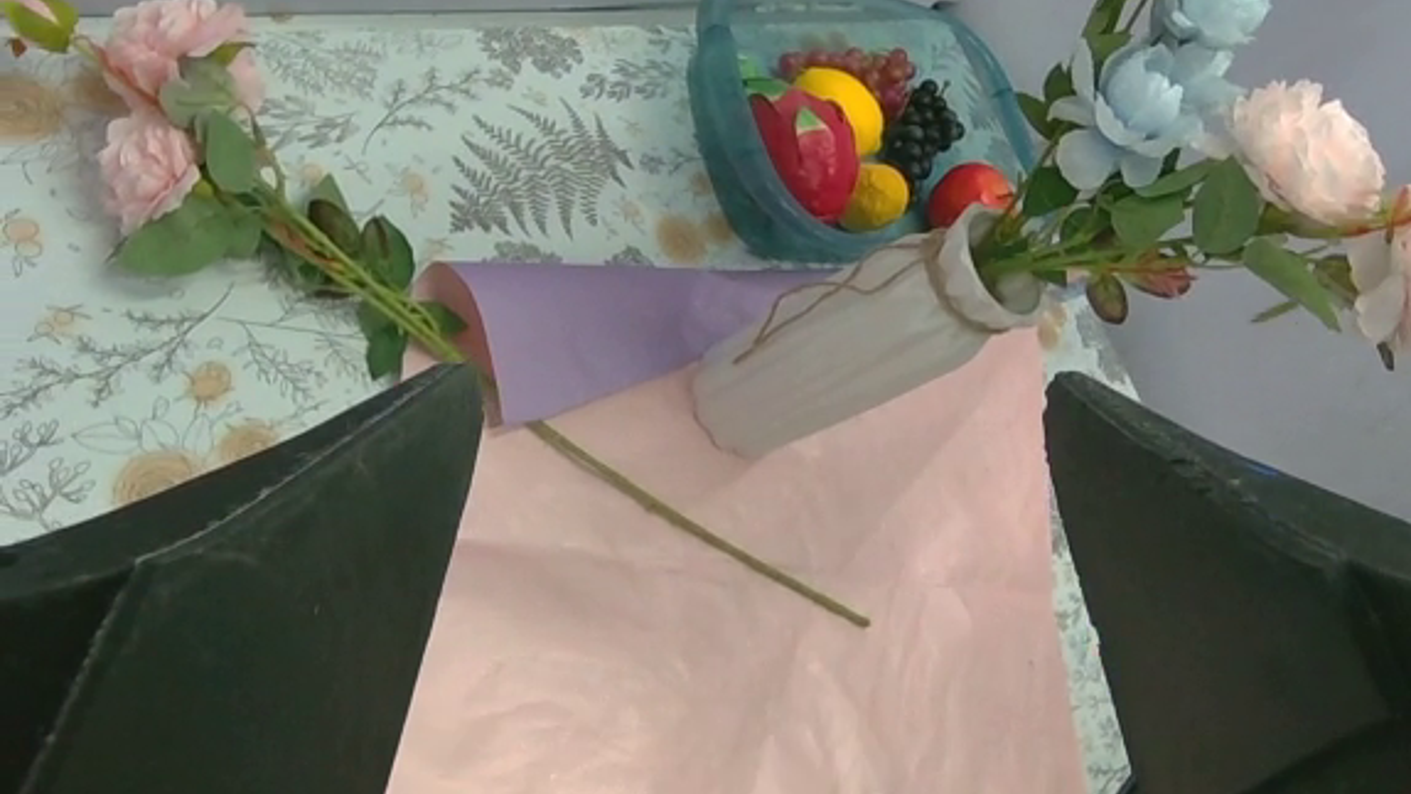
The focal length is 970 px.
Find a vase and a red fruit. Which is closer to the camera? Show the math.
Vase: pixel (854, 338), depth ≈ 54.1 cm
Red fruit: pixel (974, 183), depth ≈ 85.8 cm
Depths: 54.1 < 85.8
Closer to the camera: vase
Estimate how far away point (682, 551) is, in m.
0.591
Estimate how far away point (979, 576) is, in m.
0.749
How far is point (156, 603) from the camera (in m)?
0.072
